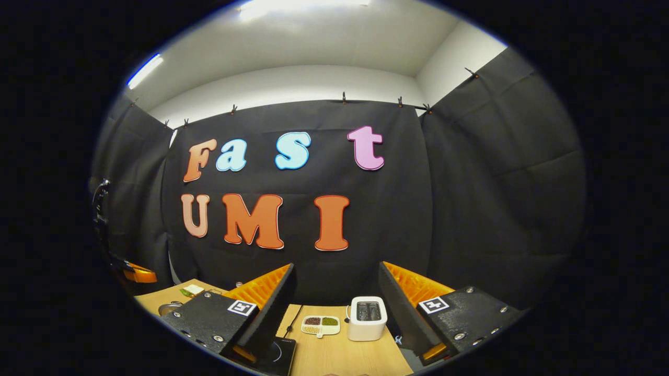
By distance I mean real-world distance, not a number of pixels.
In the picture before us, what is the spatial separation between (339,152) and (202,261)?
51.82 inches

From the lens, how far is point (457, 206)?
0.818 meters

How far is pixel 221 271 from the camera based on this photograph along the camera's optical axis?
814 mm

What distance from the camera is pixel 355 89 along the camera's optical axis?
1.888 metres

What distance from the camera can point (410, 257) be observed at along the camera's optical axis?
92.4cm

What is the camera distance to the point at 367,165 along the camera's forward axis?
1032 millimetres

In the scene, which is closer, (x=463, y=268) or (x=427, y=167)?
(x=463, y=268)

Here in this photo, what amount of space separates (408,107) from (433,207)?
967 mm

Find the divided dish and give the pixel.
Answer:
[320,325]

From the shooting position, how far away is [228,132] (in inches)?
41.88

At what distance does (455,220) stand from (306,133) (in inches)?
45.46

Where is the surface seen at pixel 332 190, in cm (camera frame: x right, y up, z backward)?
(-1.9, 0.7, -97.8)

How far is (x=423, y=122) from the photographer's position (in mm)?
1211

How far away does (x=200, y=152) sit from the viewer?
1005 mm

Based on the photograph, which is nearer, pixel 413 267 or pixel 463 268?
pixel 463 268

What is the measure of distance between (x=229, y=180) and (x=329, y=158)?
69.4cm

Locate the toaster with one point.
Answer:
[368,318]

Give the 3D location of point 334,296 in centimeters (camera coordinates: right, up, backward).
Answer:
(-0.4, -73.9, -84.9)
